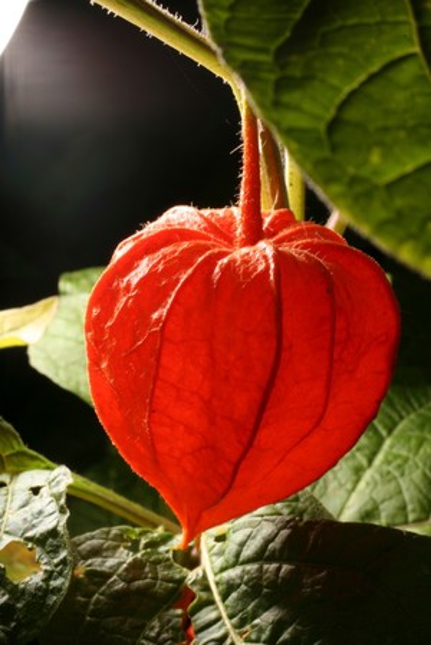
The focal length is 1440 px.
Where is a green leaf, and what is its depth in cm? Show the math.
Pixel: (121, 591)
Opposite edges: (43, 644), (171, 553)
Apparent size = √((171 − 43)² + (644 − 553)²) = 157 px
True size ≈ 2.8 cm
Depth = focal length × true size / apparent size = 1440 × 2.8 / 157 = 25.7 cm
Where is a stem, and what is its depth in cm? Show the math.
Pixel: (250, 181)
Opposite edges: (246, 101), (250, 244)
Apparent size = √((250 − 246)² + (244 − 101)²) = 143 px
True size ≈ 2.3 cm
Depth = focal length × true size / apparent size = 1440 × 2.3 / 143 = 23.2 cm
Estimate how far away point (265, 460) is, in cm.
21.9
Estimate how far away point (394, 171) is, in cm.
16.9
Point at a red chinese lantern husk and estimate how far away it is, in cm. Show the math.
Pixel: (236, 356)
Opposite edges: (132, 466), (345, 242)
Apparent size = √((345 − 132)² + (466 − 242)²) = 309 px
True size ≈ 4.7 cm
Depth = focal length × true size / apparent size = 1440 × 4.7 / 309 = 21.9 cm
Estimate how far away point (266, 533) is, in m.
0.26
